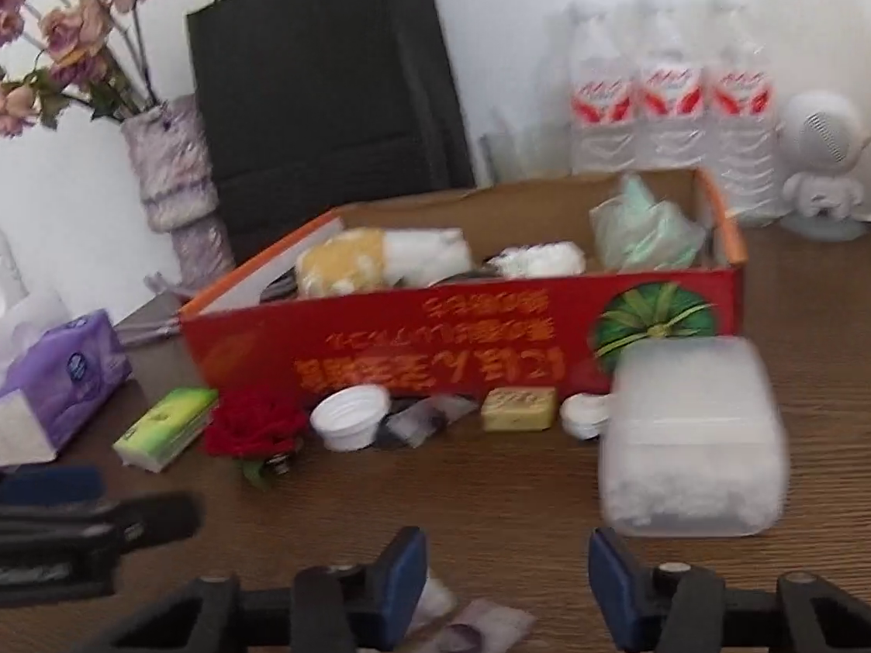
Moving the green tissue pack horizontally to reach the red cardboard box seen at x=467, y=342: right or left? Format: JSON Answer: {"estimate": "right"}
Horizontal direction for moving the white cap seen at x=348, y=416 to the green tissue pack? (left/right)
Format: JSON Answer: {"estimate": "left"}
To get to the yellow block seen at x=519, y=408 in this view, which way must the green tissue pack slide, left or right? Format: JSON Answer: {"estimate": "right"}
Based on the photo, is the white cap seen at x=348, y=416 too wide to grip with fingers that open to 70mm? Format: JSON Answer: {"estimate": false}
